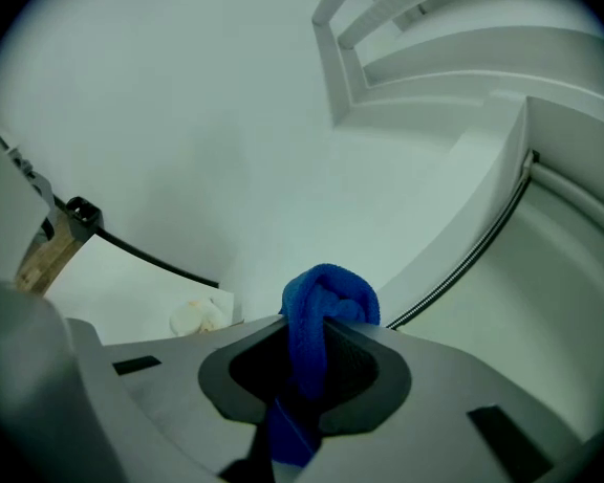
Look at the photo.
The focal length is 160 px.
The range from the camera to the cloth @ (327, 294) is 0.103 m.
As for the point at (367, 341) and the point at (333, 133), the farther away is the point at (333, 133).
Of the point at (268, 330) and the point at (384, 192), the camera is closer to the point at (268, 330).
